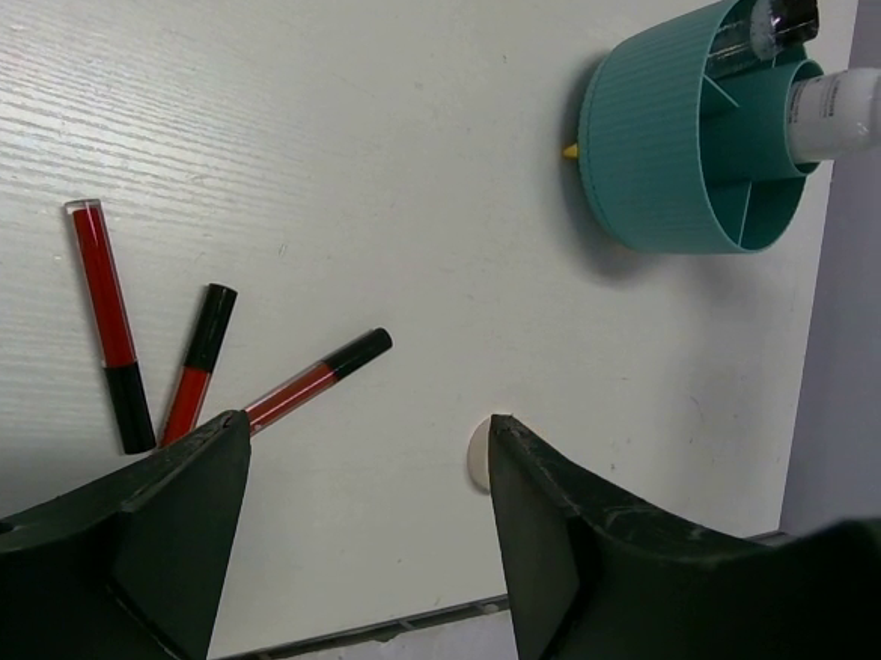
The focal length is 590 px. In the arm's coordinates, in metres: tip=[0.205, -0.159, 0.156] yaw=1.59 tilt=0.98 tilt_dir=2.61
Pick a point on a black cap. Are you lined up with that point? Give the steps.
Black cap: pixel (798, 27)
Going straight down, the gripper lands at: (186, 373)
Gap right in the image ≈ 0.303 m
Gap up in the image ≈ 0.182 m
Image right, in the arm's axes = (cos(yaw), sin(yaw)) = (cos(1.59), sin(1.59)) = (-0.019, 1.000)
Image up, in the arm's axes = (-sin(yaw), cos(yaw)) = (-1.000, -0.019)
Move = gap right × image right + gap up × image up = 0.303 × (-0.019, 1.000) + 0.182 × (-1.000, -0.019) = (-0.188, 0.300) m
Goal = tip + move = (0.205, -0.159) + (-0.188, 0.300) = (0.017, 0.141) m
Length of the move = √((-0.188)² + 0.300²) = 0.354 m
Lined up (within 0.02 m)? 0.354 ≥ 0.02, so no
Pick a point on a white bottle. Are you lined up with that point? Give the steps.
White bottle: pixel (836, 107)
Going straight down, the gripper lands at: (186, 373)
Gap right in the image ≈ 0.286 m
Gap up in the image ≈ 0.130 m
Image right, in the arm's axes = (cos(yaw), sin(yaw)) = (cos(1.59), sin(1.59)) = (-0.019, 1.000)
Image up, in the arm's axes = (-sin(yaw), cos(yaw)) = (-1.000, -0.019)
Move = gap right × image right + gap up × image up = 0.286 × (-0.019, 1.000) + 0.130 × (-1.000, -0.019) = (-0.135, 0.284) m
Goal = tip + move = (0.205, -0.159) + (-0.135, 0.284) = (0.070, 0.125) m
Length of the move = √((-0.135)² + 0.284²) = 0.314 m
Lined up (within 0.02 m)? 0.314 ≥ 0.02, so no
